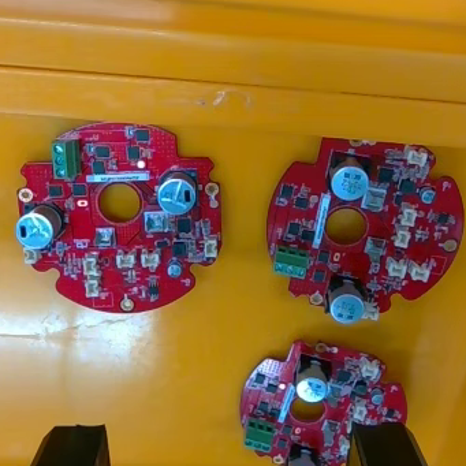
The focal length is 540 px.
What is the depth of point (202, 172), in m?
0.24
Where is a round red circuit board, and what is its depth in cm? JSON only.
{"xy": [351, 384], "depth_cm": 28.6}
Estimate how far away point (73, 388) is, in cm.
29.5
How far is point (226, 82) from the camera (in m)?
0.17
